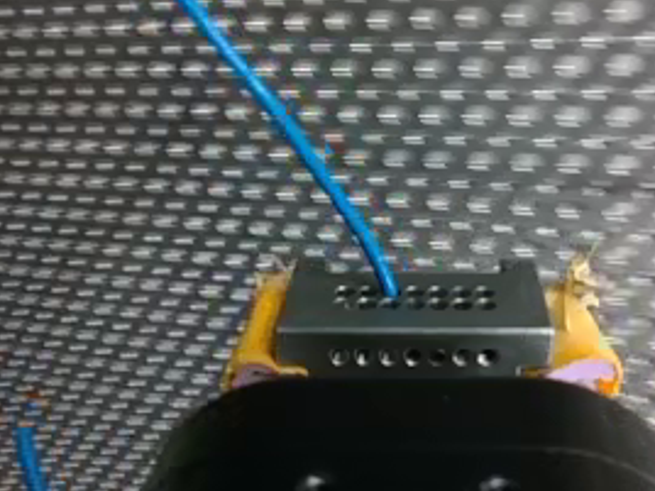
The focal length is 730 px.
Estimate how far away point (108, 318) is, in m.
0.45
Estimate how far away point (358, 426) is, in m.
0.08
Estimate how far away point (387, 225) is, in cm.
35.6
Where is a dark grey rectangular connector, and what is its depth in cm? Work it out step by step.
Pixel: (465, 326)
Opposite edges: (279, 320), (548, 320)
Size in pixels = 548 − 279 = 269 px
Real size ≈ 4.3 cm
Distance = focal length × real size / size in pixels = 730 × 4.3 / 269 = 11.7 cm
